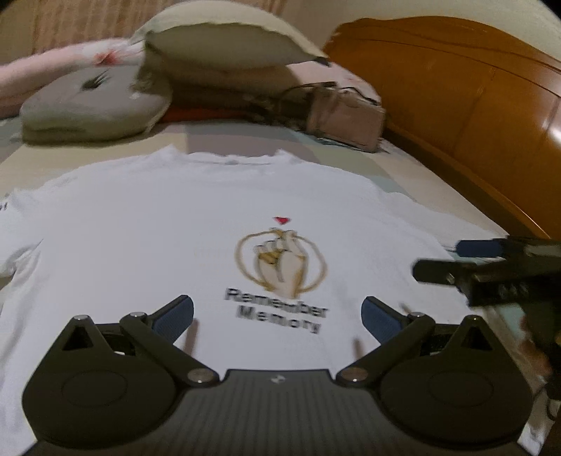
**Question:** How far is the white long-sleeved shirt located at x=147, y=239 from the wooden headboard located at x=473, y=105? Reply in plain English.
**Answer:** Just about 91.7 centimetres.

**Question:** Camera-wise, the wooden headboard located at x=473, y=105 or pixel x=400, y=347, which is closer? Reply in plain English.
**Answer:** Closer: pixel x=400, y=347

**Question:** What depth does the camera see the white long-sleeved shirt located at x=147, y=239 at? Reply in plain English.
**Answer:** That's 20.1 centimetres.

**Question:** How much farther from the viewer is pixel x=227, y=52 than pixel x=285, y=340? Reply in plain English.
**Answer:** Looks like 30.2 centimetres.

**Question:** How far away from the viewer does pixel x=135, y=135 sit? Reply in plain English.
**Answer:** I'd estimate 38.7 centimetres.

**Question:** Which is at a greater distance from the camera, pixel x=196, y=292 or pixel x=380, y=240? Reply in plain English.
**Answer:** Pixel x=380, y=240.

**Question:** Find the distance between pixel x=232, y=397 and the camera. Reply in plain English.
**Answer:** 5.2 centimetres.

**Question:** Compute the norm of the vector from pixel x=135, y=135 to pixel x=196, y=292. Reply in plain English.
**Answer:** Around 36.0 centimetres.

